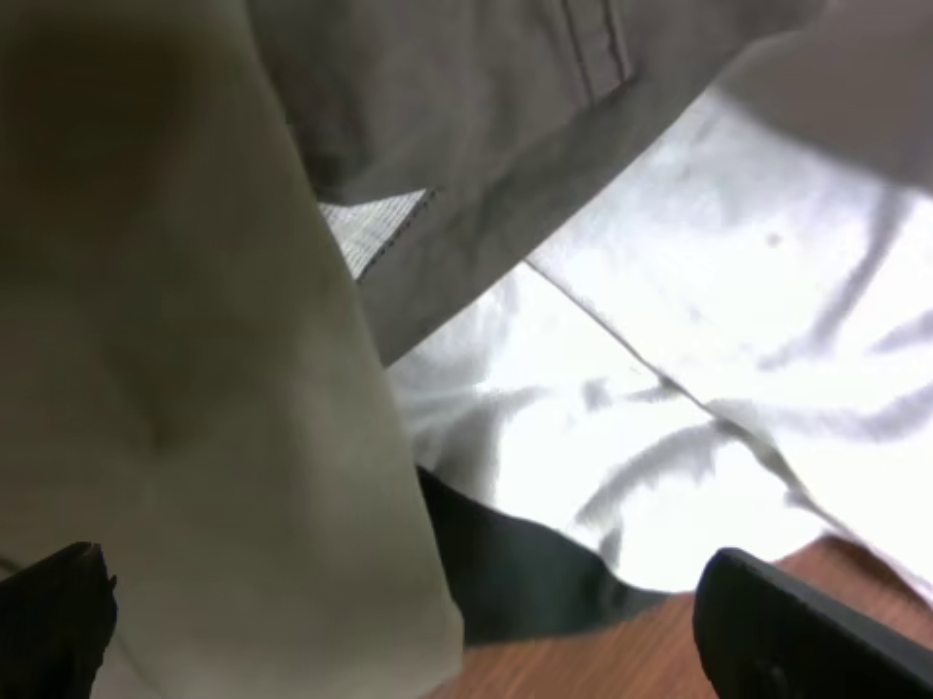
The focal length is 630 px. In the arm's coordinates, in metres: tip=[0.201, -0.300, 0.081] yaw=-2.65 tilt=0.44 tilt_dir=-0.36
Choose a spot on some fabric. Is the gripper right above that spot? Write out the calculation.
Fabric: at (18, 107)
Going straight down, the gripper lands at: (492, 449)
Offset right in the picture ≈ -0.062 m
Offset up in the picture ≈ 0.071 m
Picture right, in the arm's axes = (cos(yaw), sin(yaw)) = (cos(-2.65), sin(-2.65)) = (-0.882, -0.472)
Picture up, in the arm's axes = (-sin(yaw), cos(yaw)) = (0.472, -0.882)
Move = offset right × picture right + offset up × picture up = -0.062 × (-0.882, -0.472) + 0.071 × (0.472, -0.882) = (0.088, -0.033) m
New position = tip + move = (0.201, -0.300) + (0.088, -0.033) = (0.289, -0.333) m
Length of the move = √(0.088² + (-0.033)²) = 0.094 m
Lined up (within 0.02 m)? 0.094 ≥ 0.02, so no
